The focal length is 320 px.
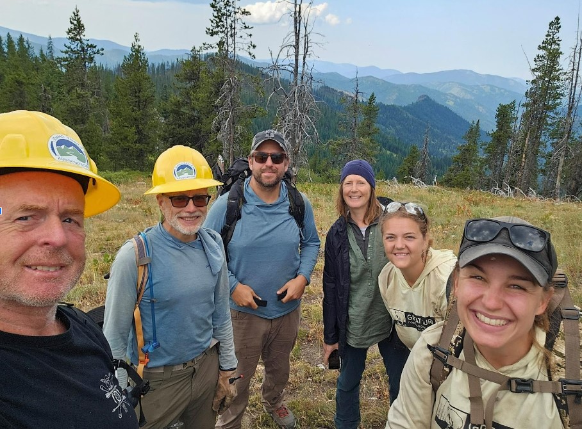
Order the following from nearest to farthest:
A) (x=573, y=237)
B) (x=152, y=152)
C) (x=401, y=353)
(x=401, y=353) → (x=573, y=237) → (x=152, y=152)

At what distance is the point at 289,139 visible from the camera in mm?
12359

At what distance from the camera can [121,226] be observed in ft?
32.2

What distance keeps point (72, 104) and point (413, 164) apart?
41643 mm

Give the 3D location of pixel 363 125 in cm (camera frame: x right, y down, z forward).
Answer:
(946, -1155, 4200)

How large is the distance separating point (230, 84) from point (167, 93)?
36213mm

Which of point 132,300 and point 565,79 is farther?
point 565,79

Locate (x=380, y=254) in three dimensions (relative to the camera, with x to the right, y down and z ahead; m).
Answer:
(0.72, 0.32, 2.62)

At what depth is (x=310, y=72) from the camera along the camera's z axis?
12266 mm

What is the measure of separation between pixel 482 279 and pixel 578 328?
0.37 meters

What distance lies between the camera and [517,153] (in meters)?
33.6

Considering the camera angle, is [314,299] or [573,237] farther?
[573,237]

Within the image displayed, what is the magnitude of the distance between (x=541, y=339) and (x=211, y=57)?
77.6ft

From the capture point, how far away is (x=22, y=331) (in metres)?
1.14

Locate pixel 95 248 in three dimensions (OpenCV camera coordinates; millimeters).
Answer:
(-4804, 826, 7922)

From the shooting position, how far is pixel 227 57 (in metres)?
20.0

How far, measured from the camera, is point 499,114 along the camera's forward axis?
36.1 m

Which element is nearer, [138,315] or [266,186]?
[138,315]

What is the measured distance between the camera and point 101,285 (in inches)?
229

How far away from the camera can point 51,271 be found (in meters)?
1.13

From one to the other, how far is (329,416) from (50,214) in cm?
309

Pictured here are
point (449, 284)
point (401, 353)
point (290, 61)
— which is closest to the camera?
point (449, 284)

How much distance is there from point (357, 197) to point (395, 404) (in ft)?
5.03
